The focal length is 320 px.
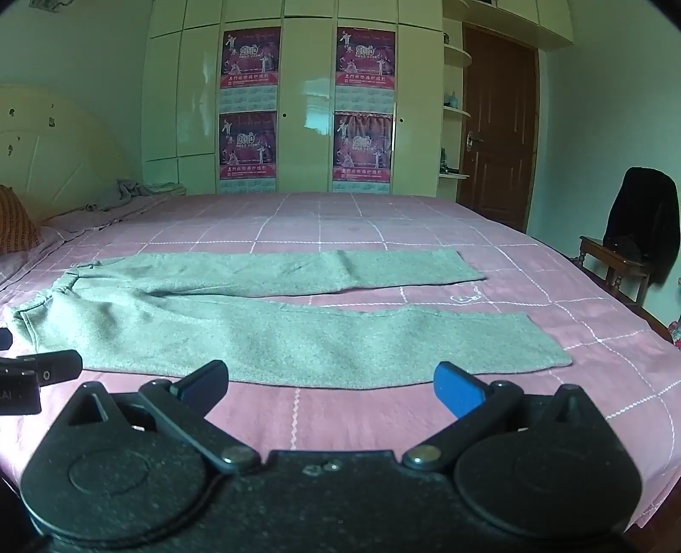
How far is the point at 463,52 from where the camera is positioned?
5.895 feet

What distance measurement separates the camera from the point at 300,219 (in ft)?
3.100

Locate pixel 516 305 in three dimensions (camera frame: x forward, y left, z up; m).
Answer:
(0.452, -0.298, -0.025)

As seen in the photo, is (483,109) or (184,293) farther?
(483,109)

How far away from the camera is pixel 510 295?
49.0 cm

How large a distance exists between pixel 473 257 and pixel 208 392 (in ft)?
2.225

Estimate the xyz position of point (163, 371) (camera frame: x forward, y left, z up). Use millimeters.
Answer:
(289, 172, -85)

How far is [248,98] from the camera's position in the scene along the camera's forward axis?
1821 mm

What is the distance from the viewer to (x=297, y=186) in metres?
2.119

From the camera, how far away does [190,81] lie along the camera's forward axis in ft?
5.589

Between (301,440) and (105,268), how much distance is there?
59.4 cm

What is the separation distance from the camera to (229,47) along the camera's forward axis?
163.1 centimetres

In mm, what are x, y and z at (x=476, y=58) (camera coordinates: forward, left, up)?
(2115, -1328, 2108)

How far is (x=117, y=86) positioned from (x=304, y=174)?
1.455 meters

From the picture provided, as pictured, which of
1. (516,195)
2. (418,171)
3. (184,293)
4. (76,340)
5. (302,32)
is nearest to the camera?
(76,340)

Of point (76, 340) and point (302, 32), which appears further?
point (302, 32)

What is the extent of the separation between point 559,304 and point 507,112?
2.881m

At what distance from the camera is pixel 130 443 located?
2.09 inches

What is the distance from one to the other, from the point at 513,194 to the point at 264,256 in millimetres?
3003

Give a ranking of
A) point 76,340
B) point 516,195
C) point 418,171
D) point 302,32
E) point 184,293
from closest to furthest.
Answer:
point 76,340 → point 184,293 → point 302,32 → point 418,171 → point 516,195

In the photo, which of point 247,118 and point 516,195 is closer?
point 247,118

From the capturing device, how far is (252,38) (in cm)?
161.9

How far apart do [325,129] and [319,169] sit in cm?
28.5
